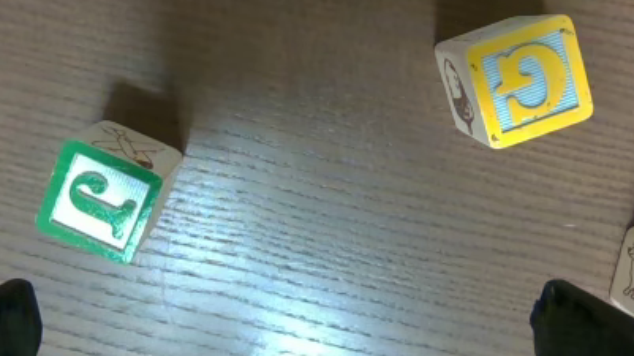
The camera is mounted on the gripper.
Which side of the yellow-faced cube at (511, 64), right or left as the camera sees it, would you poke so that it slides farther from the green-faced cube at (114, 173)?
left
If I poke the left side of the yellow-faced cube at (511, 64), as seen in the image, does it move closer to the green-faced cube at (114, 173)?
no
